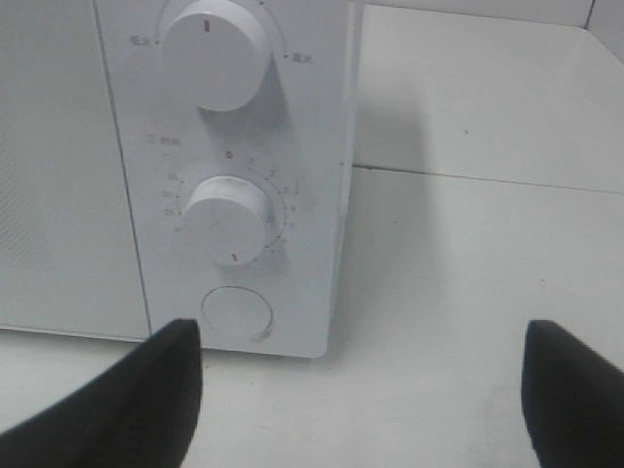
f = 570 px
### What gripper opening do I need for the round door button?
roughly 0.036m

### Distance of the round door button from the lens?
roughly 0.291m

